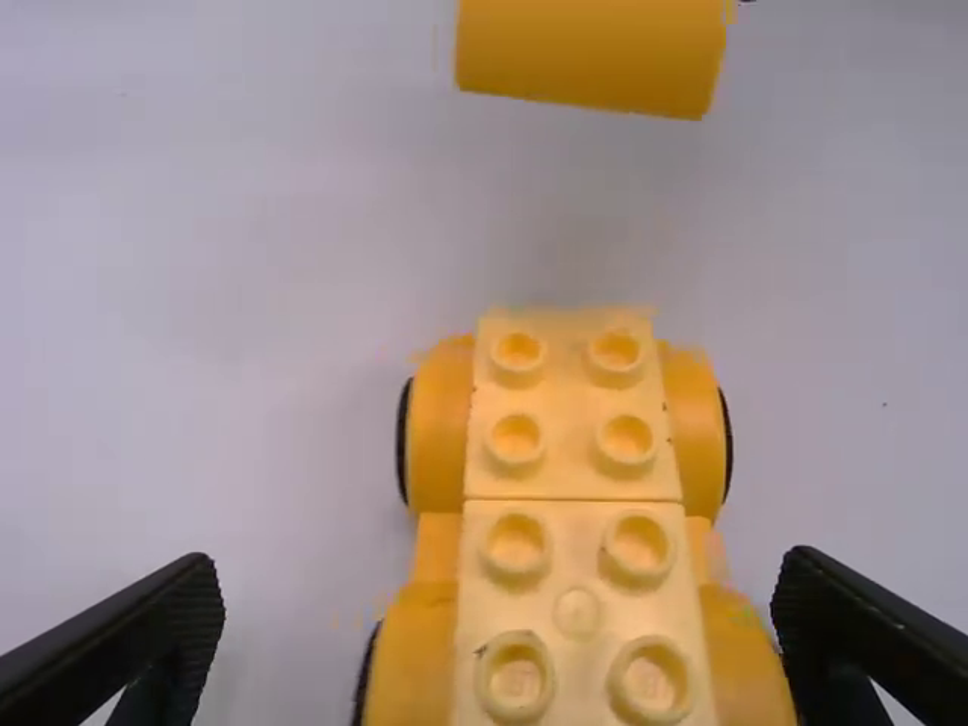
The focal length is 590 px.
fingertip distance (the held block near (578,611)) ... 2cm
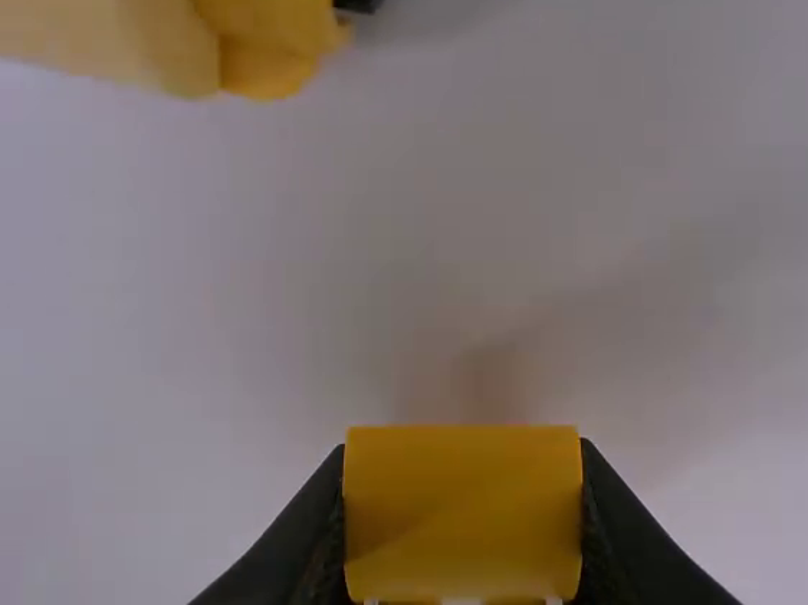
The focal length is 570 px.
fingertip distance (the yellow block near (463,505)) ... 2cm
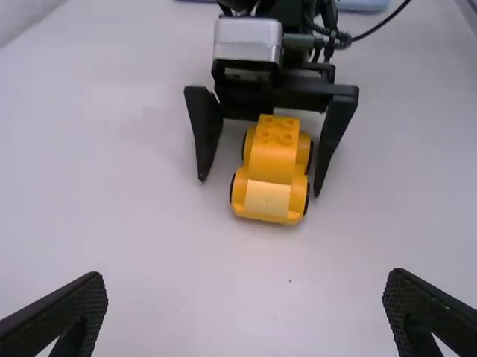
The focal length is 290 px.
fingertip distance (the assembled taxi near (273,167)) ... 12cm
